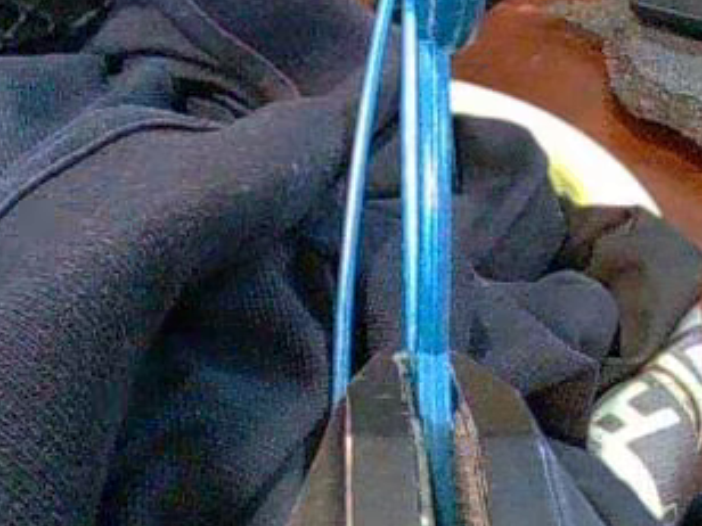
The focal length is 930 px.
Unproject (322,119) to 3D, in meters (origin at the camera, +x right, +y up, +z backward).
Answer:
(-0.006, 0.029, -0.186)

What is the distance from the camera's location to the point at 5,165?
6.56 inches

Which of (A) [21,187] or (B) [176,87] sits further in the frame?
(B) [176,87]

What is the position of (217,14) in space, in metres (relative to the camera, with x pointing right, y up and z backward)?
(-0.039, 0.074, -0.273)

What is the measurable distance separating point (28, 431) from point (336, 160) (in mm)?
98

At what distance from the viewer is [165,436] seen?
136 millimetres

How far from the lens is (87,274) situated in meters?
0.120

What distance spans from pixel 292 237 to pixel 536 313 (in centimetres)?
8.4

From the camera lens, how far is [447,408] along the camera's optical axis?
9.2 centimetres

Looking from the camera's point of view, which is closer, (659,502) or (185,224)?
(185,224)

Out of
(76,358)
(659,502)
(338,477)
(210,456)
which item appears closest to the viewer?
(338,477)

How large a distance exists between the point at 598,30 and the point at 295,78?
1.012 feet

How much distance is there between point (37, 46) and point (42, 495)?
0.191 m

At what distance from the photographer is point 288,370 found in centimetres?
15.8

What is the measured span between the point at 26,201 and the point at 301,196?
4.7 centimetres

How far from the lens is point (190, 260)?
134 mm

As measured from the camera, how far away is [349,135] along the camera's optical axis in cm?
19.3

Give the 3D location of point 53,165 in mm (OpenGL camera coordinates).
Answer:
(-51, 17, -157)

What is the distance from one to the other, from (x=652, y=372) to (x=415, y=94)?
157 mm

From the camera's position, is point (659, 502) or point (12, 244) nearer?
point (12, 244)

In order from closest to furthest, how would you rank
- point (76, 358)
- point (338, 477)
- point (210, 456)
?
point (338, 477), point (76, 358), point (210, 456)

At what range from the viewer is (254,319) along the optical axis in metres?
0.153

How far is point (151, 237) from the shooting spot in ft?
0.421
